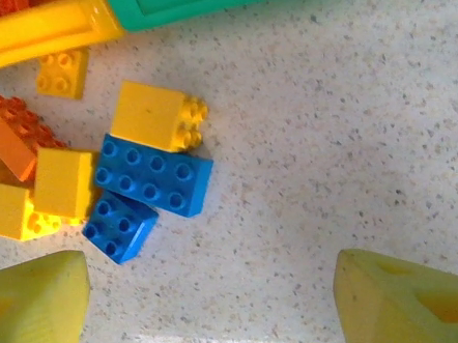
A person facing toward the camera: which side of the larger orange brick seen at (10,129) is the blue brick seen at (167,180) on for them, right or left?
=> left
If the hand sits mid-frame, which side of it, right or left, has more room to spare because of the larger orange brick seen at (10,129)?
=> right
